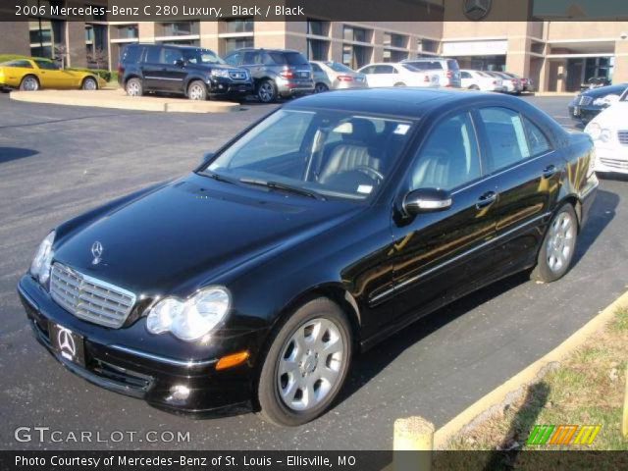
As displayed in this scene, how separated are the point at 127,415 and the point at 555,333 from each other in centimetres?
293

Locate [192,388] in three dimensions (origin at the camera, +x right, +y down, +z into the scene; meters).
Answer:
(-0.56, 0.71, 3.26)

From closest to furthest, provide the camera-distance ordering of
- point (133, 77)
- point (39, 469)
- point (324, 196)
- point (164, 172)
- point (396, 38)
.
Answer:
1. point (39, 469)
2. point (324, 196)
3. point (164, 172)
4. point (133, 77)
5. point (396, 38)

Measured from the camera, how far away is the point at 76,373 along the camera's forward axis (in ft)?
11.6

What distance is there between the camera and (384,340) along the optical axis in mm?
4223

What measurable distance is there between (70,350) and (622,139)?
867cm

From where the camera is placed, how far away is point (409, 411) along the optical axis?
3.80m

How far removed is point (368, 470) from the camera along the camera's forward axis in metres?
3.30

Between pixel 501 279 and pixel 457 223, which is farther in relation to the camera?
pixel 501 279

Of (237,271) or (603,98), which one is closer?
(237,271)

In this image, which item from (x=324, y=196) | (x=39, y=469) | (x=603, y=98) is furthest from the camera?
(x=603, y=98)

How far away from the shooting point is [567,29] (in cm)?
5862

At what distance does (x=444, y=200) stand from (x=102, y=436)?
2.26m

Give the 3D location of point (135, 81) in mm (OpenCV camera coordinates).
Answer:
(-5926, -5109, 23344)

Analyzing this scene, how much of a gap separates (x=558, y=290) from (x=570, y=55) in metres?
59.6

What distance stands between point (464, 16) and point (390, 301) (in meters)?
60.8

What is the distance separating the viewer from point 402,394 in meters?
3.98

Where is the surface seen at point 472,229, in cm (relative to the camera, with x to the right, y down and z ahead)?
(106, -4, 471)

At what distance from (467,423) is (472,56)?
61249mm

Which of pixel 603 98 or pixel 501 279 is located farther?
pixel 603 98

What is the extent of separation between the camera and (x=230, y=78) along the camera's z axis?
21.8 meters

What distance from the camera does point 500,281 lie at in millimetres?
5953

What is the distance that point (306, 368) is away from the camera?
364cm
